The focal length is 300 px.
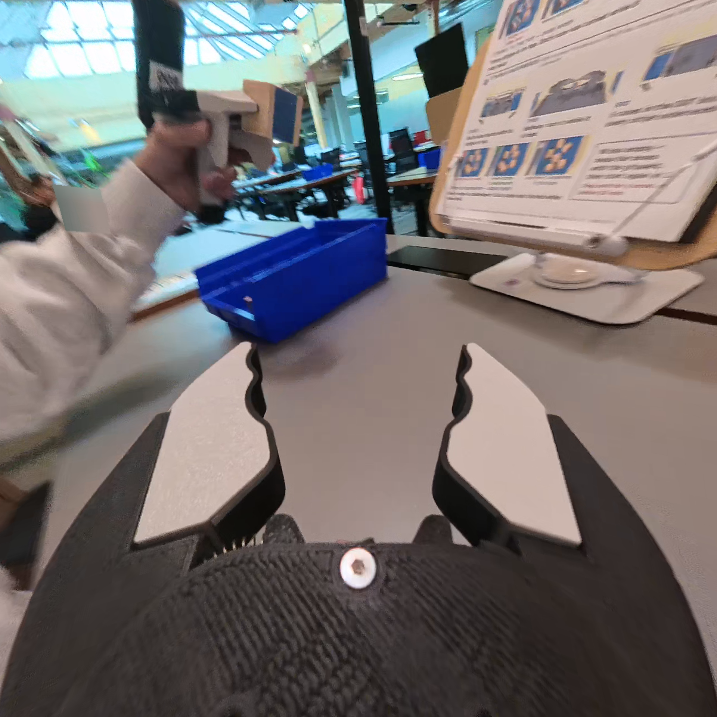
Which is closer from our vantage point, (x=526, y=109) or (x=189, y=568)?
(x=189, y=568)

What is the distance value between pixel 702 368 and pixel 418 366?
0.238 m

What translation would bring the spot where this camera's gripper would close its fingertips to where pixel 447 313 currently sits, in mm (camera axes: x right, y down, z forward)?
(124, -55, 274)

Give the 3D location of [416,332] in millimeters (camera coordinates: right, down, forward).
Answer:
(77, -34, 395)

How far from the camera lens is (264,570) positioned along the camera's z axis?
49 millimetres

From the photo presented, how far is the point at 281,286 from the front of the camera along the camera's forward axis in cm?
41.2

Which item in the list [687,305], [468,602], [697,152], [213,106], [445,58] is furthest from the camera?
[445,58]

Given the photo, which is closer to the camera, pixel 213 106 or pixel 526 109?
pixel 213 106

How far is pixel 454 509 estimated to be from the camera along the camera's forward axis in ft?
0.236

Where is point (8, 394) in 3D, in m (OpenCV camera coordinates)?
(-0.361, 0.038, 0.310)

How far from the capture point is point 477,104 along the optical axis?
0.386 m

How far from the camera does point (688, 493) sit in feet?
0.594

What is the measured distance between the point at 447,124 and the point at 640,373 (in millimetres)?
1973

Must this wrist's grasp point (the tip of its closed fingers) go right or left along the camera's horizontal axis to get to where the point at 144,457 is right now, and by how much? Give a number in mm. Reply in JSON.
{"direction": "left", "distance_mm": 52}

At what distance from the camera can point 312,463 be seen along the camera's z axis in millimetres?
259

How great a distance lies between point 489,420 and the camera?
8.4 cm

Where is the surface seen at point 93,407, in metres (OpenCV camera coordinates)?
(-0.362, 0.068, 0.412)

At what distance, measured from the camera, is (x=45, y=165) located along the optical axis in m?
4.299

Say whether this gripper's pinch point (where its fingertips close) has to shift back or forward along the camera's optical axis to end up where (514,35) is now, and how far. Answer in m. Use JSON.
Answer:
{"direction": "forward", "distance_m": 0.197}

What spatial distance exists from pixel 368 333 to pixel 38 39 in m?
7.016

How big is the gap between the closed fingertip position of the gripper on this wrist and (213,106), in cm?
28.7

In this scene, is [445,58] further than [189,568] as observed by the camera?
Yes

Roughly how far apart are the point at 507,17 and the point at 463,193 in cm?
18.8

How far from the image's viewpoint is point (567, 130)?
11.50 inches

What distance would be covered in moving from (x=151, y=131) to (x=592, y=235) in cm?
46.4

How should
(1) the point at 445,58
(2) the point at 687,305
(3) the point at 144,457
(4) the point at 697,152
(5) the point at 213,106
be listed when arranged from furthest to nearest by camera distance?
(1) the point at 445,58, (2) the point at 687,305, (5) the point at 213,106, (4) the point at 697,152, (3) the point at 144,457

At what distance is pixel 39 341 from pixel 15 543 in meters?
0.209
